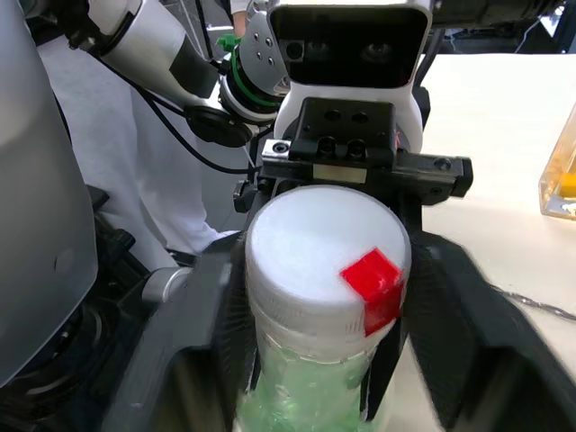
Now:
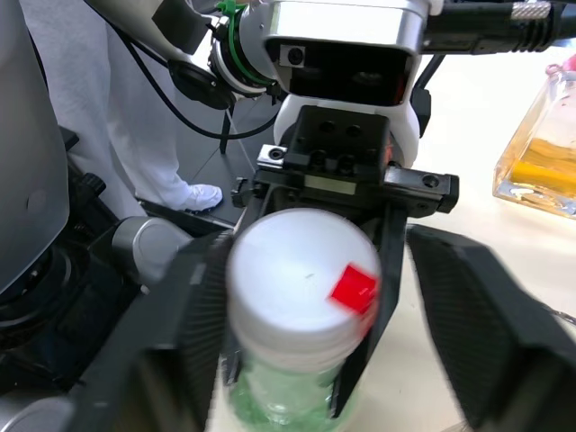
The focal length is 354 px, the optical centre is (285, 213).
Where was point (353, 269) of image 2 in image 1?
moved
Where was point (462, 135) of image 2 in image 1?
[495, 154]
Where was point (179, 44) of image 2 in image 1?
[194, 90]
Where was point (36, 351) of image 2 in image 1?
[66, 418]
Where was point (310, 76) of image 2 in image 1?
moved
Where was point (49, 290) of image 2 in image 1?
[79, 351]
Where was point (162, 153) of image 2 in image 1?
[190, 204]
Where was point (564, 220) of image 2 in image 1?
out of view
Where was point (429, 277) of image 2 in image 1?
on the gripper
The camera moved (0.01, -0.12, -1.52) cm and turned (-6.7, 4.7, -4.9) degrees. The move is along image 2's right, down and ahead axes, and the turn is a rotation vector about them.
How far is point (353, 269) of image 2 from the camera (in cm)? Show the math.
Same point in image 1: it moved, so can't triangulate
Depth ≈ 8.9 cm
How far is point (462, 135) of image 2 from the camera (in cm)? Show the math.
Same point in image 1: (495, 154)
Lens distortion: small
Corrected for the turn = (495, 154) rotated by (6.7, -4.7, 4.9) degrees = (468, 131)
Disparity in x = 468 - 462 = 6 px, too small to triangulate
Depth ≈ 40.8 cm
